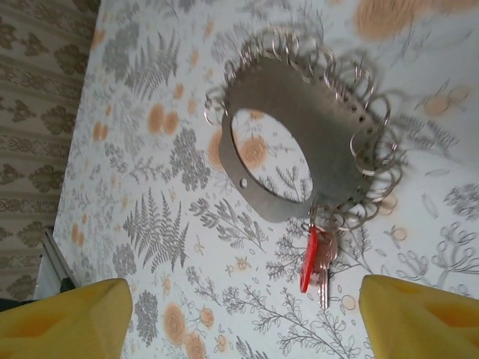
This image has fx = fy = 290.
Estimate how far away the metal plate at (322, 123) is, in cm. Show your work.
Actual size ~ 11.2 cm
Edges: (291, 216), (301, 74)
Size in the image = sqrt((301 - 291)**2 + (216 - 74)**2) = 142 px
Depth = focal length * actual size / size in the image = 290 * 11.2 / 142 = 22.9 cm
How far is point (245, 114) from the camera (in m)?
0.271
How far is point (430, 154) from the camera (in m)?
0.163
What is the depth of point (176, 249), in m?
0.322
